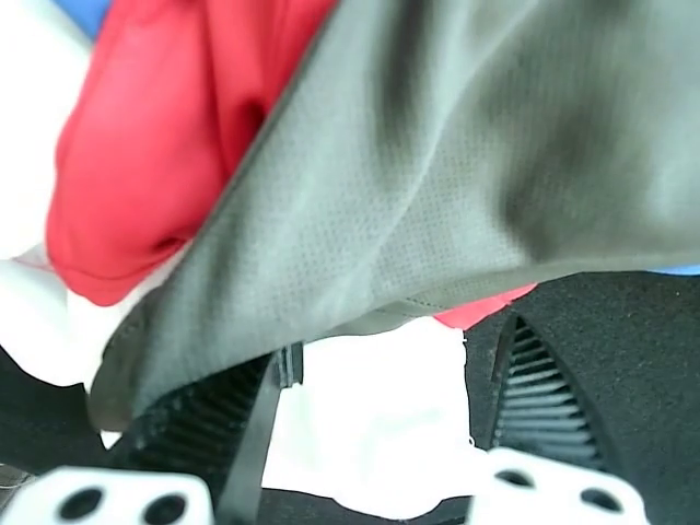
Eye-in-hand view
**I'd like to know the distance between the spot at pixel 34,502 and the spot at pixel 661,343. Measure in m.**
about 0.208 meters

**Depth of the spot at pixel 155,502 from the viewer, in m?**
about 0.071 meters

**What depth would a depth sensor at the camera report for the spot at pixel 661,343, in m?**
about 0.194 meters

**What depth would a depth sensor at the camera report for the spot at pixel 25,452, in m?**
about 0.229 meters

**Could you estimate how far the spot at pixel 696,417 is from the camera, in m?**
about 0.204 meters

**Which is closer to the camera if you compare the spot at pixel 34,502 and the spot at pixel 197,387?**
the spot at pixel 34,502

